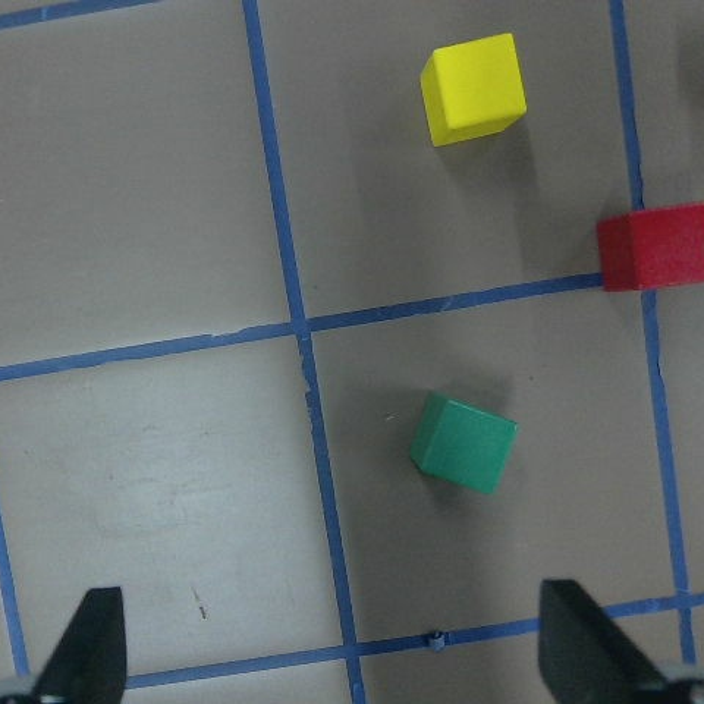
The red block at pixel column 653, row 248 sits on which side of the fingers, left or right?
right

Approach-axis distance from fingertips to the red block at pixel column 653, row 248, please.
27.3 cm

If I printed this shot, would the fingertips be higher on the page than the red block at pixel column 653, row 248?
no

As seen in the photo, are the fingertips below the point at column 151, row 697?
no

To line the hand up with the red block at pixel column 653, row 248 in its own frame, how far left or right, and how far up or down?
right: 22.0 cm, up: 9.3 cm

